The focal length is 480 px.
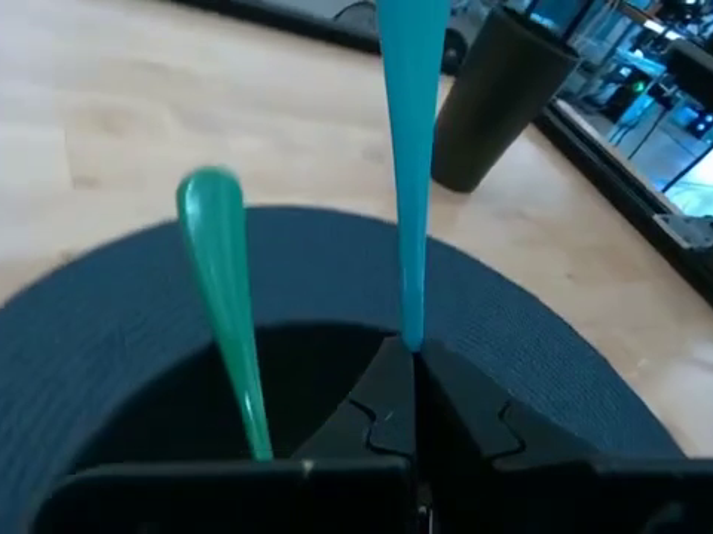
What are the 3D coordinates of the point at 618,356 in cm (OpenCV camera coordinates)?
(18.9, 6.5, 34.0)

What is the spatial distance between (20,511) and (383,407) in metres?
0.140

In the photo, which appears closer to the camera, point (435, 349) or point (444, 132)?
point (435, 349)

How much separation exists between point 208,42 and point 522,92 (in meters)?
0.262

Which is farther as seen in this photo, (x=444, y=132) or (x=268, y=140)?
(x=444, y=132)

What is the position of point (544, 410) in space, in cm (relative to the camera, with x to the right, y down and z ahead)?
(10.6, 8.1, 26.8)

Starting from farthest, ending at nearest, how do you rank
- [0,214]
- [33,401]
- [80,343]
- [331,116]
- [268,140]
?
[331,116], [268,140], [0,214], [80,343], [33,401]

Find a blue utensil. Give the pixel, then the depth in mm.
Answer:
[406,165], 96 mm

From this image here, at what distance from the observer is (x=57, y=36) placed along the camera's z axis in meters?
0.326

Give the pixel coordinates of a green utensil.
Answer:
[225, 303]

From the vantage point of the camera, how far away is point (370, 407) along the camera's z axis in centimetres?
7.2

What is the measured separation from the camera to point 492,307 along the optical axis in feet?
1.026

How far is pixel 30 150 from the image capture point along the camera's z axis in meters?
0.249

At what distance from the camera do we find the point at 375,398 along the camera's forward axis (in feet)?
0.246

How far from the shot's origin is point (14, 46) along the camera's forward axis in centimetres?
30.0

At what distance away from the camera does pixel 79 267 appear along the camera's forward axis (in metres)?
0.211

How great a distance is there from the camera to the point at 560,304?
0.355 meters

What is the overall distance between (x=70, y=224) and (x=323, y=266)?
4.99 inches

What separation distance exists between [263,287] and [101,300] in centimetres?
7.4
